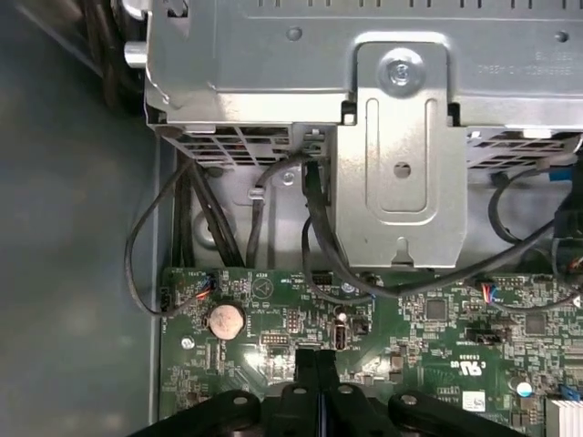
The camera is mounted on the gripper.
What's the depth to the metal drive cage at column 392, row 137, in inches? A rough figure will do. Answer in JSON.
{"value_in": 5}
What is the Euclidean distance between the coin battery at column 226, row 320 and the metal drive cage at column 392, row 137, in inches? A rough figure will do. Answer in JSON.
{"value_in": 5}
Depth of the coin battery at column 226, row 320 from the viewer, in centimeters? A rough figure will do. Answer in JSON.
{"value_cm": 21}
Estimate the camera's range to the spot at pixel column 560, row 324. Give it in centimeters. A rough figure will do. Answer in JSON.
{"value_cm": 21}
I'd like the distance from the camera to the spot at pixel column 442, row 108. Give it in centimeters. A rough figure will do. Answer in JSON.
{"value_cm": 13}
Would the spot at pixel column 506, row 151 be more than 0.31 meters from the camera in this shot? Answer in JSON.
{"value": false}
